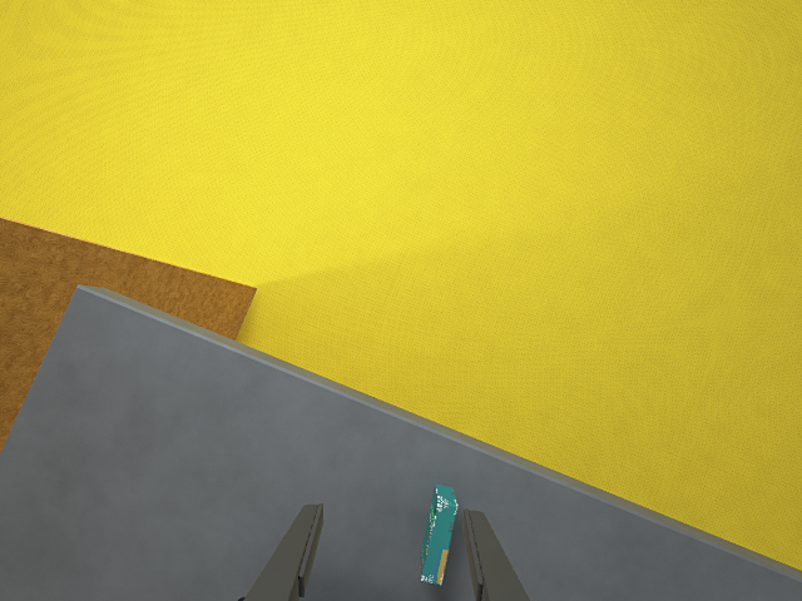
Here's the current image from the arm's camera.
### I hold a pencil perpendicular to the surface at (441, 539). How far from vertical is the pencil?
0 deg

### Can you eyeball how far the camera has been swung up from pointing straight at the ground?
4 deg

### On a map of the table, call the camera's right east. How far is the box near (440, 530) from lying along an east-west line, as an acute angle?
77 deg

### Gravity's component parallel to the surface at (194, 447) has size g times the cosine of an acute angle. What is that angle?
90 deg

